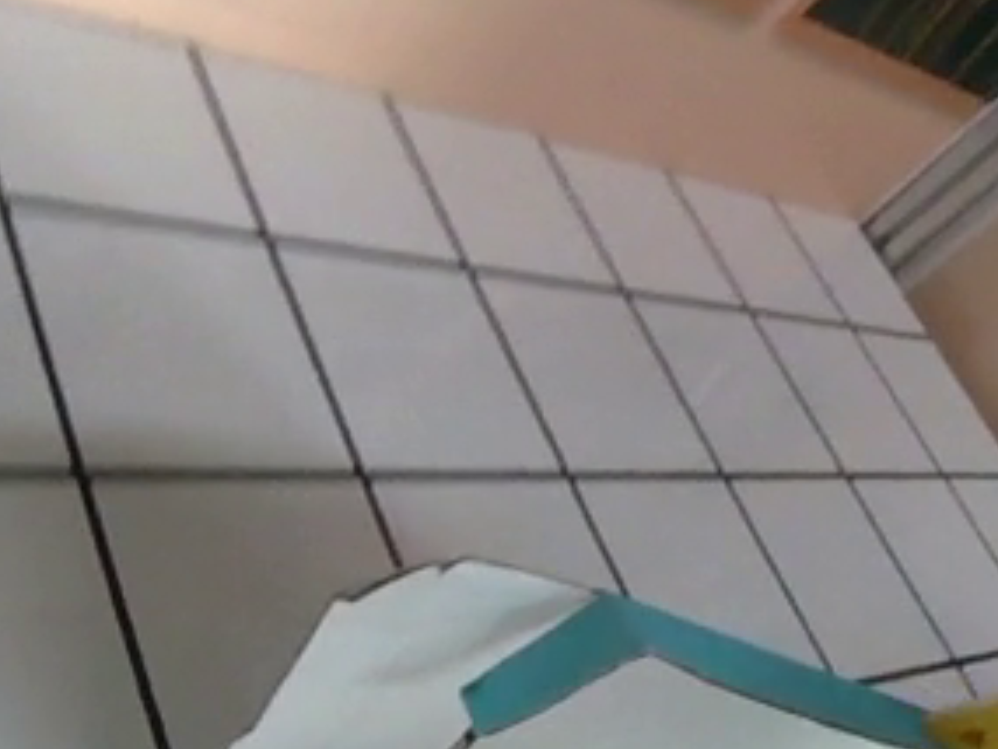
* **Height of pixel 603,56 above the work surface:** 5.4 cm
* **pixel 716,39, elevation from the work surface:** 8.3 cm
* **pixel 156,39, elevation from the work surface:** 0.0 cm
